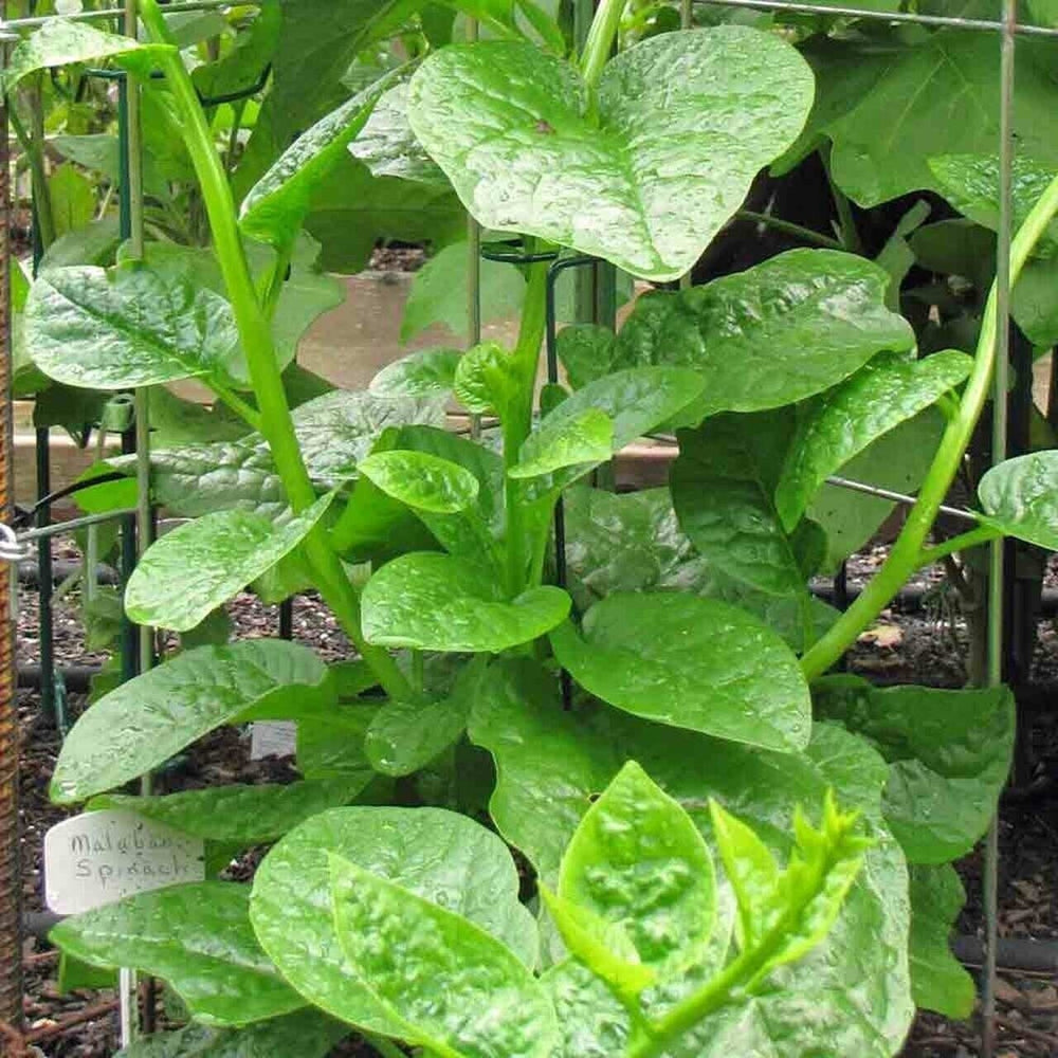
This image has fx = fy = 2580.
Estimate the physical length of the green leaf at [593, 147] from the picture. Answer in a sentence.
Measured end to end, the green leaf at [593, 147] is approximately 12.7 cm.
The white plastic plant tag at [114, 859] and the green leaf at [593, 147]: which of them is farther from the lens? Answer in a sentence.
Given the white plastic plant tag at [114, 859] and the green leaf at [593, 147], the farther one from the lens is the white plastic plant tag.
